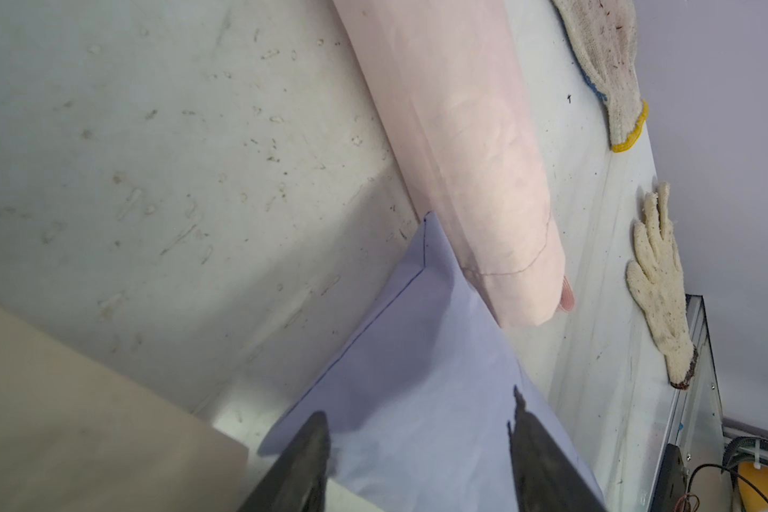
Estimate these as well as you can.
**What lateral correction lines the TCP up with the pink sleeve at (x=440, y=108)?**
Right by 4 millimeters.

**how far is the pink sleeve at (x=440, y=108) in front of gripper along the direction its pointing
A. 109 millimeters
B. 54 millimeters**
B. 54 millimeters

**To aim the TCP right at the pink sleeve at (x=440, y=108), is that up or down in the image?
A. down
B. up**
B. up

